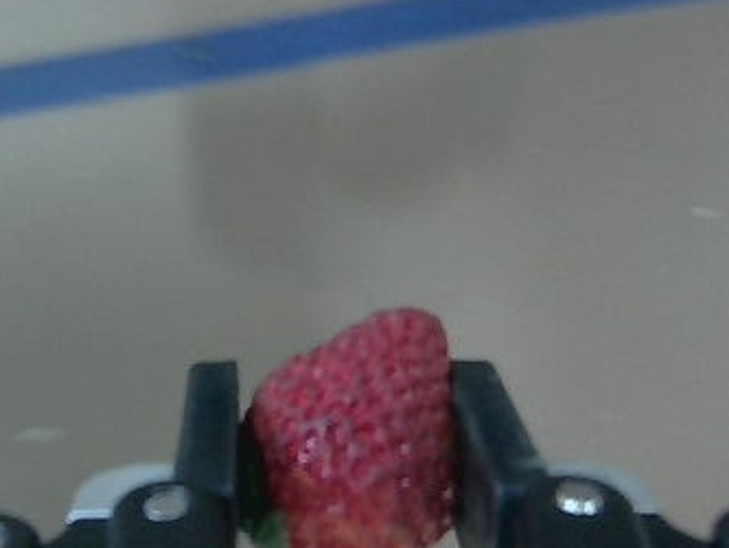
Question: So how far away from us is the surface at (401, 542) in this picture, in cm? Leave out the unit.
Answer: 13.9

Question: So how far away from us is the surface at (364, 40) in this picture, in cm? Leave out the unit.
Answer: 18.3

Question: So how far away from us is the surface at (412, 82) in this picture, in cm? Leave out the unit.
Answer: 18.7

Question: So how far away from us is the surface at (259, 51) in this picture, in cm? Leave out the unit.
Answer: 18.1

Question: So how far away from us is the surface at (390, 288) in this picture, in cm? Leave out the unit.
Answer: 20.1

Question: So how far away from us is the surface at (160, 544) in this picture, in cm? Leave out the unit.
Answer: 10.5

